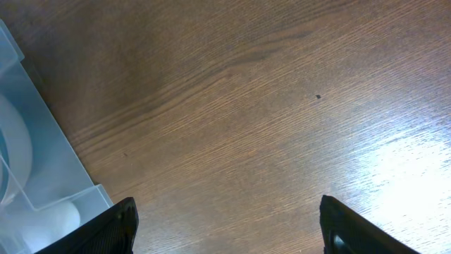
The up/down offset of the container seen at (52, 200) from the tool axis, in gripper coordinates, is 172 mm down.
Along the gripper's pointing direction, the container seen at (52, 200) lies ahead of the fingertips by 191 mm.
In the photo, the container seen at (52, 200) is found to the left of the gripper.
